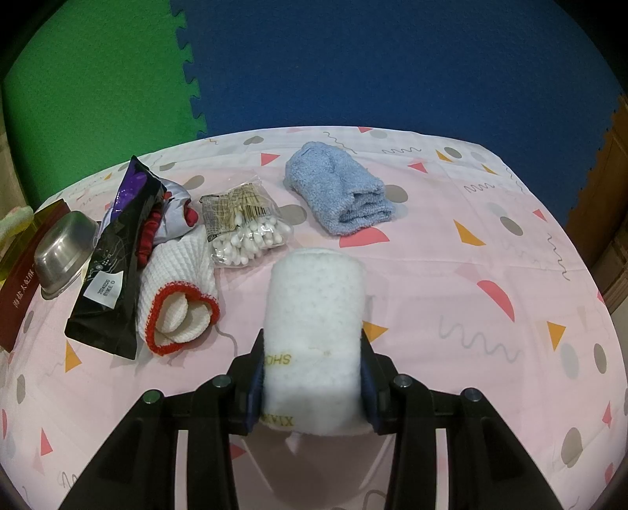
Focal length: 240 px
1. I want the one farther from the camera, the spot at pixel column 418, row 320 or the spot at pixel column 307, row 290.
spot at pixel column 418, row 320
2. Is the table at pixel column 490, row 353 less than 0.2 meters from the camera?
Yep.
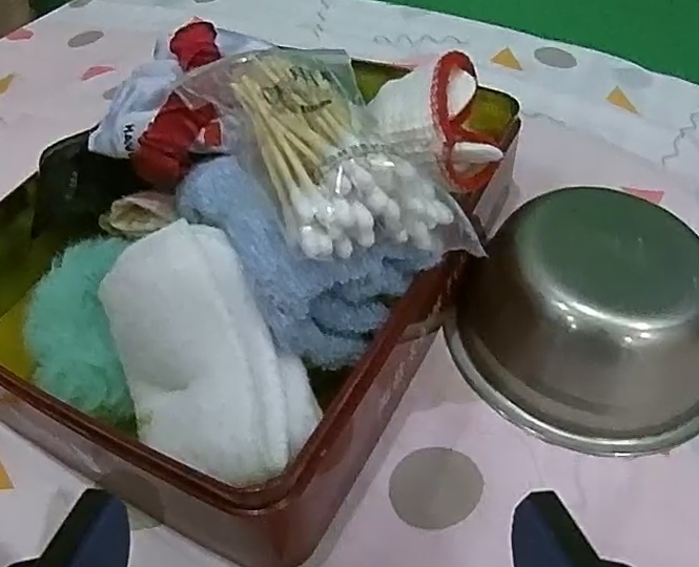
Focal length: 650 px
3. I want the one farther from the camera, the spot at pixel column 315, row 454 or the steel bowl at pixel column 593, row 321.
steel bowl at pixel column 593, row 321
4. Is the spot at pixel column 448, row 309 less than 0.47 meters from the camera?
Yep.
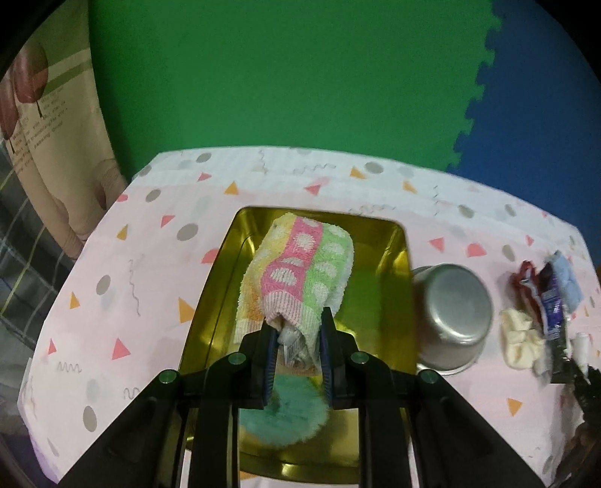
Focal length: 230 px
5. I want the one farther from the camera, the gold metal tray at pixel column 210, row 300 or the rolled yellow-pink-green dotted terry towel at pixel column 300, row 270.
gold metal tray
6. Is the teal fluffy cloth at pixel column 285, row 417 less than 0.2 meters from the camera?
Yep.
